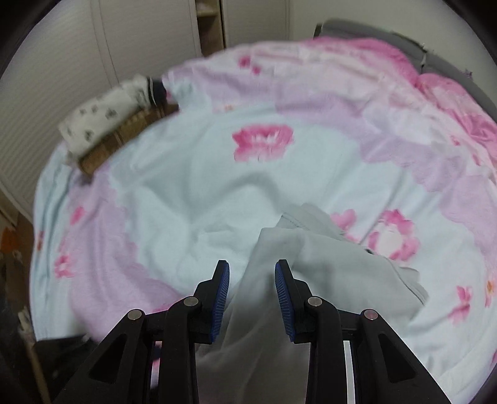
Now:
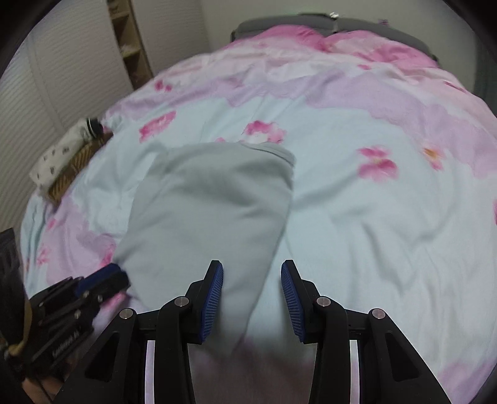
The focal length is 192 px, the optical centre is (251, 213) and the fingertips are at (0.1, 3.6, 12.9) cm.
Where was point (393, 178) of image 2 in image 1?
[463, 320]
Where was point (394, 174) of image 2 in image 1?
[465, 316]
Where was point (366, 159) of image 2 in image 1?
[458, 303]
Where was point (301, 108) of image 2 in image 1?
[434, 211]
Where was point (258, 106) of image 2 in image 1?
[397, 184]
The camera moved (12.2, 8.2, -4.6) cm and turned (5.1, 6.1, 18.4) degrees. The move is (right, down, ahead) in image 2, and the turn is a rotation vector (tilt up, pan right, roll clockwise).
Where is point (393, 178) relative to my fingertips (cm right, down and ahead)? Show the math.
Match in image 1: (463, 320)
Lens distortion: too large to triangulate
Depth ~ 14.4 cm
Right of the camera ~ 13.6 cm
Down from the camera ~ -3.4 cm
Offset = (right, down, depth) - fingertips = (13.6, -3.4, 14.4) - (0.1, 3.6, 12.9) = (13.5, -7.0, 1.5) cm
Is that point where the fingertips would close? no
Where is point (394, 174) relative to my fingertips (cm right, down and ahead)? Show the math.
Match in image 1: (465, 316)
Lens distortion: too large to triangulate
Depth ~ 14.7 cm
Right of the camera ~ 14.0 cm
Down from the camera ~ -3.9 cm
Offset = (right, down, depth) - fingertips = (14.0, -3.9, 14.7) - (0.1, 3.6, 12.9) = (13.9, -7.5, 1.8) cm
Is that point where the fingertips would close? no
